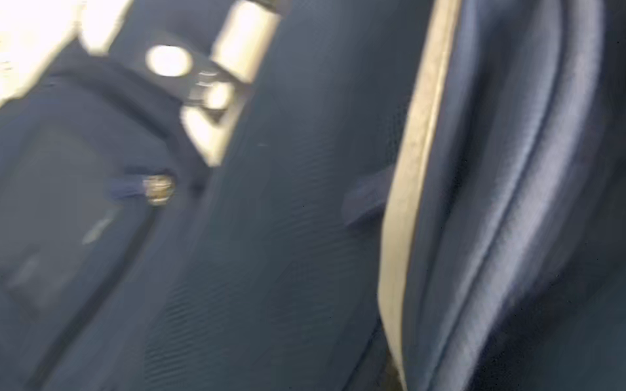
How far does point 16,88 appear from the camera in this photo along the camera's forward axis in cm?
38.7

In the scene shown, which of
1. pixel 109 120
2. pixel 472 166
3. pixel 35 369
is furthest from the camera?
pixel 109 120

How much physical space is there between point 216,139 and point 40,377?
13.2 centimetres

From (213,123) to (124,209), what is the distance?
66 mm

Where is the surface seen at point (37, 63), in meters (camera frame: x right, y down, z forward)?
(-0.203, -0.097, 0.388)

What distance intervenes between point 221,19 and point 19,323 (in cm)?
18.4

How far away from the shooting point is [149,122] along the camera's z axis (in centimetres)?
27.9

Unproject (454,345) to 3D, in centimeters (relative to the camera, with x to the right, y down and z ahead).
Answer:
(2.5, 2.4, 7.4)

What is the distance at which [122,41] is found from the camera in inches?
11.59

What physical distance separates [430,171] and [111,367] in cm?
20.5

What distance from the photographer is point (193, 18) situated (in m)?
0.272

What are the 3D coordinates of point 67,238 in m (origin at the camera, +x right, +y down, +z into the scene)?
(-0.128, 0.019, 0.283)

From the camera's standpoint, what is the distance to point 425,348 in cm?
7.7

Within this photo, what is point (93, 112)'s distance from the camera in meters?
0.297

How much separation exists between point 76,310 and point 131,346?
5.8 centimetres

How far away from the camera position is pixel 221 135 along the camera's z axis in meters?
0.245

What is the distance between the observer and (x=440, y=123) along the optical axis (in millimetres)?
82

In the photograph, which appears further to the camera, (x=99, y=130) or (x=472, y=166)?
(x=99, y=130)

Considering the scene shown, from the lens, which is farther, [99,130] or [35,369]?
[99,130]

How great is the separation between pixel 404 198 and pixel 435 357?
0.091ft

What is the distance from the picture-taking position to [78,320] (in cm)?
26.2

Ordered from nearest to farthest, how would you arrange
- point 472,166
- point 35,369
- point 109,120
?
point 472,166 → point 35,369 → point 109,120
